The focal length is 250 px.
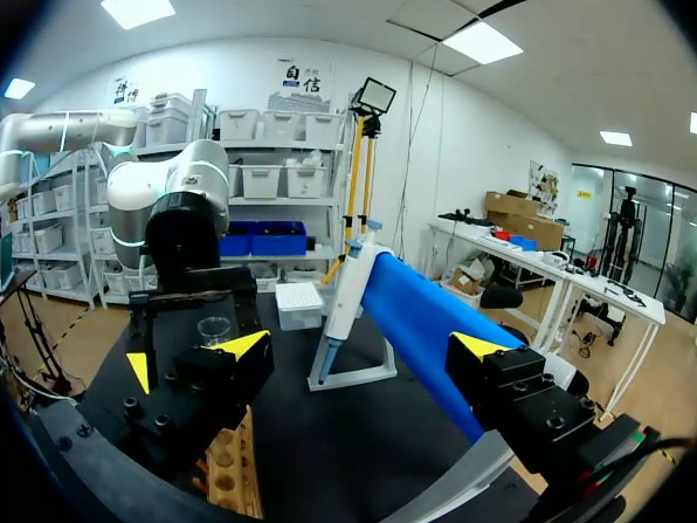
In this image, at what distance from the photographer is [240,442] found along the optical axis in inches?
8.19

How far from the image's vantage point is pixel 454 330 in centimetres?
15.1

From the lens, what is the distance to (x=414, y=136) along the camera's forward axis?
7.804 feet

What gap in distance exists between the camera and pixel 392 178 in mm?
2439

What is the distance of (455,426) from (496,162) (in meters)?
3.55

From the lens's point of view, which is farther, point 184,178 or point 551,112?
point 551,112

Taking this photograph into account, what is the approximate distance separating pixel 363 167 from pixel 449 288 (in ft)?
4.68

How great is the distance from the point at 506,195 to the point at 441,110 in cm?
133.7

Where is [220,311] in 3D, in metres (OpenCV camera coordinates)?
(-0.349, 0.139, 0.598)

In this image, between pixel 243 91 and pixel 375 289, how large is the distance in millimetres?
2421

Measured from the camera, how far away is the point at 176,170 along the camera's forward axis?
0.875ft

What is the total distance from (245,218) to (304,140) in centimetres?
94.9

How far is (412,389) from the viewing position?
399 millimetres

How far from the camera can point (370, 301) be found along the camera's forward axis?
10.62 inches

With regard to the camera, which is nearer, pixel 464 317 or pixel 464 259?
pixel 464 317

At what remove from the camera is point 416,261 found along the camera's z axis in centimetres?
286.0

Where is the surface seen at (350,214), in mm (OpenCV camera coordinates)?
(11, -334, 1743)

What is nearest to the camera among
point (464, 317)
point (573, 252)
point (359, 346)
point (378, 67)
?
point (464, 317)

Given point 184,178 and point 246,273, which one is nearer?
point 246,273

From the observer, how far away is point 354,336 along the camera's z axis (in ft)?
1.82

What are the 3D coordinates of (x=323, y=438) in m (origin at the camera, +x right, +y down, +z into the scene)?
(-0.041, 0.261, 0.294)

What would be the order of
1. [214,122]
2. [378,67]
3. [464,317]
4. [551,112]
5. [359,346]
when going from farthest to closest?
[551,112] → [378,67] → [214,122] → [359,346] → [464,317]

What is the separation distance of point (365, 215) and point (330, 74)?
150.2 cm
